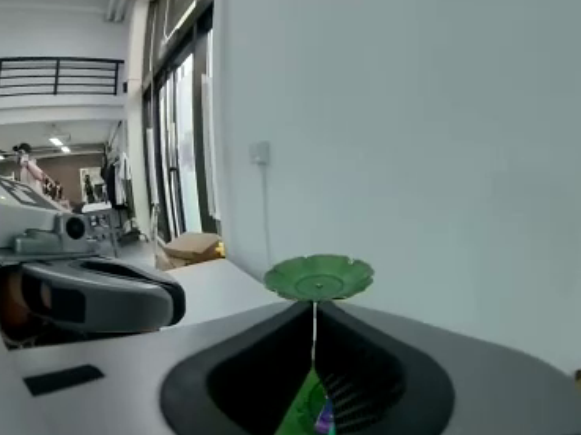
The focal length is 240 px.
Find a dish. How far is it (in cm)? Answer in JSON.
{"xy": [317, 276], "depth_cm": 39.7}
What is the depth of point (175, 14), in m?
2.668
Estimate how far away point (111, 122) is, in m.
4.004
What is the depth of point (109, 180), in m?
3.335
